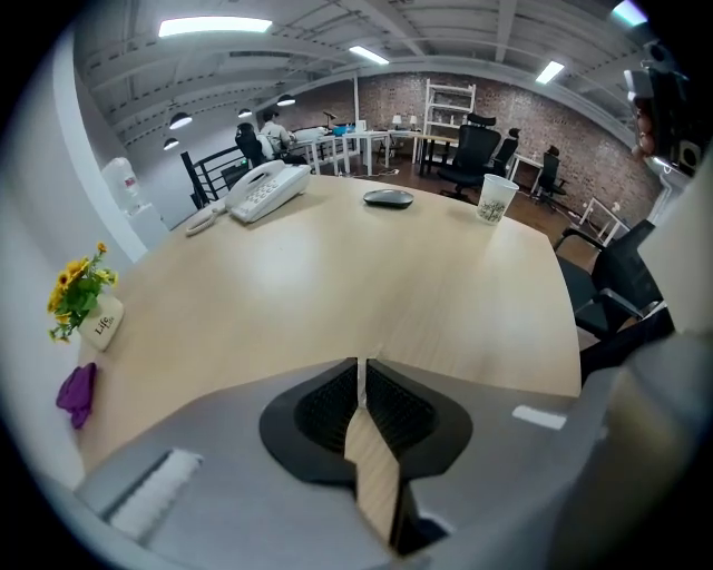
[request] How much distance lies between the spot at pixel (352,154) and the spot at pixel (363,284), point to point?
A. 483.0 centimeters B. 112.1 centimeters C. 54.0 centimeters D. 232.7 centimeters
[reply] A. 483.0 centimeters
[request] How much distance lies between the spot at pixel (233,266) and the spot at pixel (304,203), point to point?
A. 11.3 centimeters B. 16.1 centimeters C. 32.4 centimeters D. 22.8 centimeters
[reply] D. 22.8 centimeters
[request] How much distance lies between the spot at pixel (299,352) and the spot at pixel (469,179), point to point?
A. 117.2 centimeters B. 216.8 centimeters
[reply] B. 216.8 centimeters
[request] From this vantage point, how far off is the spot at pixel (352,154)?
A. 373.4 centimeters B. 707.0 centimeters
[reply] A. 373.4 centimeters
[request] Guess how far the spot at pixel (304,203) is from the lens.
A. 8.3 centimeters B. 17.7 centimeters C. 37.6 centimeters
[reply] C. 37.6 centimeters
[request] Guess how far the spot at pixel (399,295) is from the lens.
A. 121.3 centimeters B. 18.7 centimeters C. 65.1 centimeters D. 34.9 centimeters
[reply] B. 18.7 centimeters
